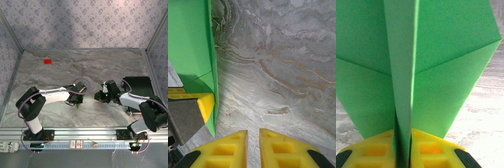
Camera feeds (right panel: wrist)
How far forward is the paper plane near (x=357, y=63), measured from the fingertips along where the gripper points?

0.5 centimeters

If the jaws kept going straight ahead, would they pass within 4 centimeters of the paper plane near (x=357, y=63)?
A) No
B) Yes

A) No

